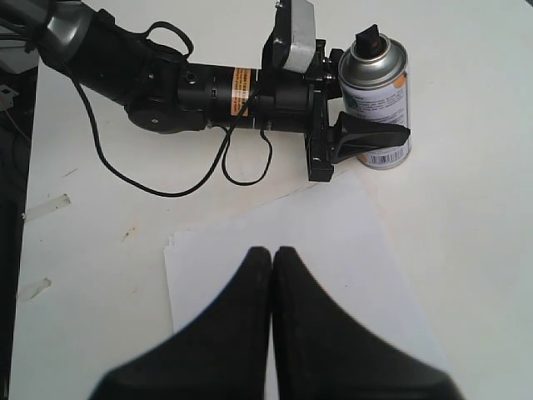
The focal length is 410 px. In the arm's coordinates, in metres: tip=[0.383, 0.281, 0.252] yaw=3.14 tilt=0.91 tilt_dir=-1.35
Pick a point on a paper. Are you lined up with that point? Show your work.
Paper: pixel (328, 221)
Going straight down, the gripper lands at: (348, 379)
Error right in the image ≈ -0.005 m
Error up in the image ≈ 0.146 m
Image right, in the arm's axes = (cos(yaw), sin(yaw)) = (cos(3.14), sin(3.14)) = (-1.000, 0.002)
Image up, in the arm's axes = (-sin(yaw), cos(yaw)) = (-0.002, -1.000)
Move = error right × image right + error up × image up = -0.005 × (-1.000, 0.002) + 0.146 × (-0.002, -1.000) = (0.005, -0.146) m
Goal = tip + move = (0.383, 0.281) + (0.005, -0.146) = (0.388, 0.135) m
Distance to move = √(0.005² + (-0.146)²) = 0.146 m
Lined up (within 0.02 m)? 0.146 ≥ 0.02, so no
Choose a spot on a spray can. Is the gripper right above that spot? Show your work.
Spray can: pixel (372, 67)
Going straight down, the gripper lands at: (348, 379)
Error right in the image ≈ 0.051 m
Error up in the image ≈ 0.217 m
Image right, in the arm's axes = (cos(yaw), sin(yaw)) = (cos(3.14), sin(3.14)) = (-1.000, 0.002)
Image up, in the arm's axes = (-sin(yaw), cos(yaw)) = (-0.002, -1.000)
Move = error right × image right + error up × image up = 0.051 × (-1.000, 0.002) + 0.217 × (-0.002, -1.000) = (-0.051, -0.217) m
Goal = tip + move = (0.383, 0.281) + (-0.051, -0.217) = (0.332, 0.064) m
Distance to move = √((-0.051)² + (-0.217)²) = 0.223 m
Lined up (within 0.02 m)? 0.223 ≥ 0.02, so no
